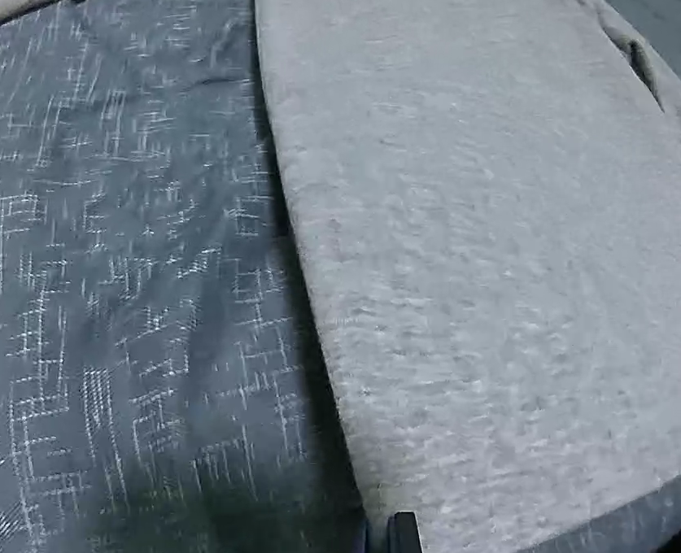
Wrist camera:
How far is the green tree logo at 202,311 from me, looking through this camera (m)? The camera can't see the green tree logo from here.
At which pixel can you see a grey sweater, and how far away, in m? 495,228, 0.240 metres
